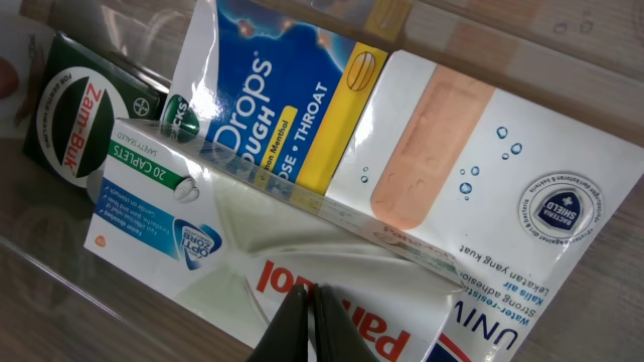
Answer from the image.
Question: which of point (x=506, y=278) and point (x=91, y=88) does the camera see from farther away
Format: JSON
Answer: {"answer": "point (x=91, y=88)"}

Question: What's the camera's distance to point (x=219, y=42)? [centimetres] Format: JSON
Answer: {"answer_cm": 13.4}

Question: How far into the scene is point (x=433, y=31), counting from the camera? [centimetres] Format: JSON
Answer: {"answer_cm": 11.4}

